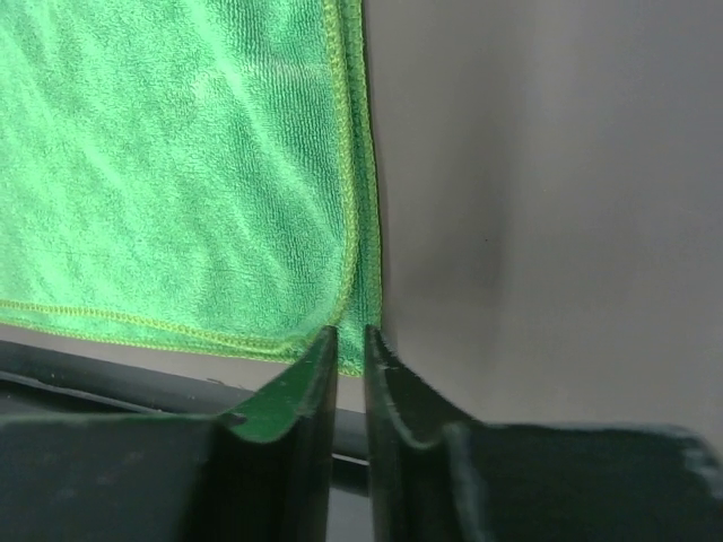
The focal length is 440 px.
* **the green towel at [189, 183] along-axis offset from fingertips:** 5.9 cm.
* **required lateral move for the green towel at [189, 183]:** Left.
